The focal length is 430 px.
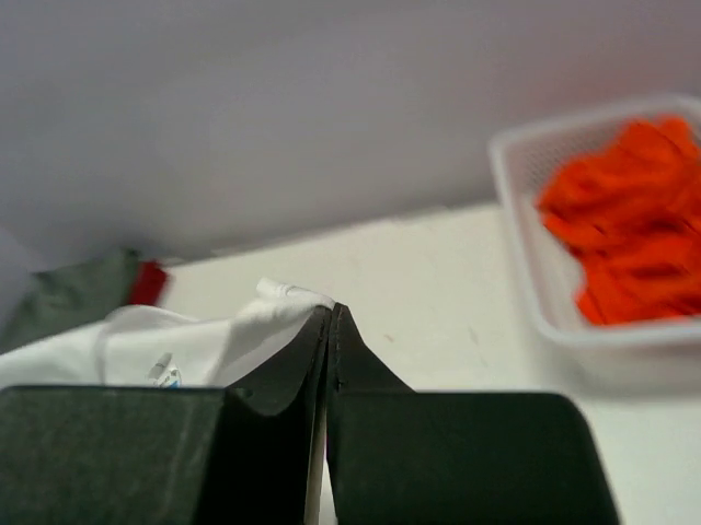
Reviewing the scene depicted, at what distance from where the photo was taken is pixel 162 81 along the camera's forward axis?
0.59 m

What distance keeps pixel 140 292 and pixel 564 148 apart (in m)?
0.74

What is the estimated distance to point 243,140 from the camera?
0.65m

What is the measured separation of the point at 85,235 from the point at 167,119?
0.37 metres

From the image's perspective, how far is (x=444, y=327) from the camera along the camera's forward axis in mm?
572

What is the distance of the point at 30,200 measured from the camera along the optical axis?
0.78 m

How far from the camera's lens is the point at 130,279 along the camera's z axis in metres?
0.77

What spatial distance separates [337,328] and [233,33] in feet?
1.76

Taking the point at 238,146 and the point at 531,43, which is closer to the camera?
the point at 531,43

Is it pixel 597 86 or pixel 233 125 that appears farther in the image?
pixel 233 125

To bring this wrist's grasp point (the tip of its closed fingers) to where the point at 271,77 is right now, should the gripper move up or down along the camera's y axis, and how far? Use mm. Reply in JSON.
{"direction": "up", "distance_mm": 275}

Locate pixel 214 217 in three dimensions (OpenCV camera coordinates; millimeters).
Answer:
(-250, -95, 783)

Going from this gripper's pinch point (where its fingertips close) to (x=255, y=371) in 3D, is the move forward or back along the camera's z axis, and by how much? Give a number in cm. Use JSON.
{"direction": "back", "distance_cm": 6.0}

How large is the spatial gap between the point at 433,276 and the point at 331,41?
0.34 meters

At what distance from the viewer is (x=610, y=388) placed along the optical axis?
0.46 metres

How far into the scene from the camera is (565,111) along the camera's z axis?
58.2cm

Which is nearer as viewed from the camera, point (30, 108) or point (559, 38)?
point (559, 38)

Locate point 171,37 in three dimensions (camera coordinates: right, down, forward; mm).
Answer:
(-229, -295, 541)

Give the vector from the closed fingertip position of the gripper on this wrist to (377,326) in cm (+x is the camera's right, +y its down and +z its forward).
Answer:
(4.4, 6.5, 45.9)

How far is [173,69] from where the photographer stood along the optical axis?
0.57 meters

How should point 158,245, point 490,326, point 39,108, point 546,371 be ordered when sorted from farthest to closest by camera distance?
point 158,245, point 39,108, point 490,326, point 546,371

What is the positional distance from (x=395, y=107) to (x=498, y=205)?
226 mm

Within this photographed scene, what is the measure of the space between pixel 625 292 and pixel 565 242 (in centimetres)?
10.6

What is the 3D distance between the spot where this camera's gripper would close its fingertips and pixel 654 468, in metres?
0.43

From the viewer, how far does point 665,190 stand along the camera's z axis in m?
0.49

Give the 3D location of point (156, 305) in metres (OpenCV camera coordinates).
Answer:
(-0.357, 0.067, 0.782)

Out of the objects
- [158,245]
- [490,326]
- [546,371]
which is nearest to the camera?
[546,371]
